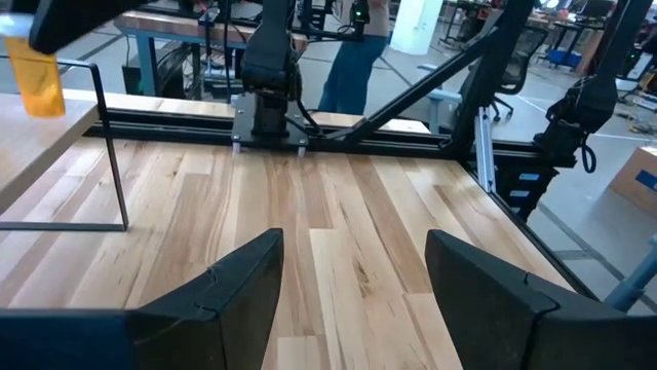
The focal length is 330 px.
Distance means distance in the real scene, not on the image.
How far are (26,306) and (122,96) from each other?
1.554 feet

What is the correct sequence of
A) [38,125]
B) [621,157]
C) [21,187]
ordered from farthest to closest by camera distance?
[621,157] > [38,125] > [21,187]

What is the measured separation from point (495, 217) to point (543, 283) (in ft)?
1.592

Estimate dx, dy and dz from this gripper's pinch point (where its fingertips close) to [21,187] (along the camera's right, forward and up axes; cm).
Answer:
(-19.5, 8.7, 1.9)

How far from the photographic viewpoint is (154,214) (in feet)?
1.297

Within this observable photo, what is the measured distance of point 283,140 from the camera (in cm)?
55.5

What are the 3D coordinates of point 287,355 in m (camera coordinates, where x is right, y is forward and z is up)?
(-0.036, 0.283, -0.143)

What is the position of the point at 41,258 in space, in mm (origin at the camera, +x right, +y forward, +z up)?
(-281, 320, -69)

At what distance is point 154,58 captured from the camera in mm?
1468

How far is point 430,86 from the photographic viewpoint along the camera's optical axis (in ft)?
1.820

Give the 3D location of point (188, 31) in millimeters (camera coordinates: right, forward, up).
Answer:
(-587, 1363, 645)

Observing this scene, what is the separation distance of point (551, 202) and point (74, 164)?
278.4 centimetres

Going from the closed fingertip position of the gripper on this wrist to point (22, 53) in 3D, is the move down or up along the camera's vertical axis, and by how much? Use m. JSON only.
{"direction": "up", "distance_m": 0.104}

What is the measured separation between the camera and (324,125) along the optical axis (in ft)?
2.084

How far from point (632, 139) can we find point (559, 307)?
17.305 ft

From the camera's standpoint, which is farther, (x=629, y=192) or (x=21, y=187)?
(x=629, y=192)

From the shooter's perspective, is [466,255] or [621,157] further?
[621,157]

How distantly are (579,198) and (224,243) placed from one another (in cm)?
296.3

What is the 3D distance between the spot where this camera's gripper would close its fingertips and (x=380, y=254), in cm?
30.3

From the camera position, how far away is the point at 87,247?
0.340 meters

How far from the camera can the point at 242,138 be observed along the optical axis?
53.9cm

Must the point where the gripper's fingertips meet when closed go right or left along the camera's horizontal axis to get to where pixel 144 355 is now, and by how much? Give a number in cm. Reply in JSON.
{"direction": "left", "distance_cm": 3.1}

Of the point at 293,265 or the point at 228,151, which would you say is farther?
the point at 228,151

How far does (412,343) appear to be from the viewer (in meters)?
0.310

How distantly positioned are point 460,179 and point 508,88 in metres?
3.706

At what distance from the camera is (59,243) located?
339mm

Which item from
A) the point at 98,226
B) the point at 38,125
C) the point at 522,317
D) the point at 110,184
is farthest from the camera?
the point at 110,184
